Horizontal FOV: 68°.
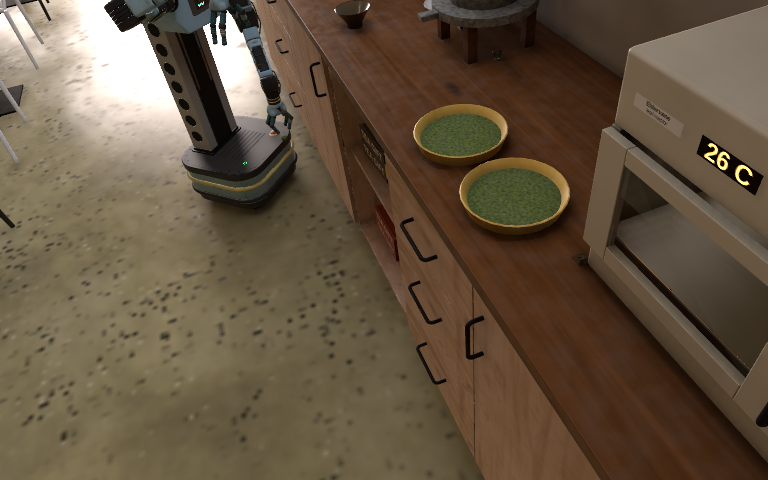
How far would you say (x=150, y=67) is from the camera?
3.950 m

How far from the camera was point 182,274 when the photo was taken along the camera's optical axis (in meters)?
2.467

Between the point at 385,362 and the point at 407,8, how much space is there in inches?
48.00

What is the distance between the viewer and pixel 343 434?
6.088ft

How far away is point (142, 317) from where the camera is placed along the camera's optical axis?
231.7cm

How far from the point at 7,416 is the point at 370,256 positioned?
145.2cm

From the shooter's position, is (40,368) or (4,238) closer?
(40,368)

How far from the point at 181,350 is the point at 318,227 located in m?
0.783

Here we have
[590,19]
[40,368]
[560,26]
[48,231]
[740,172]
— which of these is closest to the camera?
[740,172]

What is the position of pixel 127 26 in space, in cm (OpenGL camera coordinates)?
(-77.4, 64.4, -173.2)

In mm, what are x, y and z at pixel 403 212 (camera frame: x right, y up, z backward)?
(50, 70, -1470)

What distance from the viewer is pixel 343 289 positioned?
7.544 ft

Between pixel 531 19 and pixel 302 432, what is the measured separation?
1.441m

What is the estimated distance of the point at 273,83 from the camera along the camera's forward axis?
2445 millimetres

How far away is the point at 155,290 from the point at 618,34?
197.2cm

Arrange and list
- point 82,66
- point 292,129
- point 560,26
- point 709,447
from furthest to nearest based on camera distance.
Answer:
point 82,66
point 292,129
point 560,26
point 709,447

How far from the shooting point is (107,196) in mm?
2935

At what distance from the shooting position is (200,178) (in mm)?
2655

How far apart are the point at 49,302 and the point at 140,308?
432 millimetres

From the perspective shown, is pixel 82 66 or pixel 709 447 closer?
pixel 709 447

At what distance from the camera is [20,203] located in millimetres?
2980

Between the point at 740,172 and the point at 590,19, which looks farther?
the point at 590,19

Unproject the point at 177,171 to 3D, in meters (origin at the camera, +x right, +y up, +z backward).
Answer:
(-1.087, 0.360, -3.022)
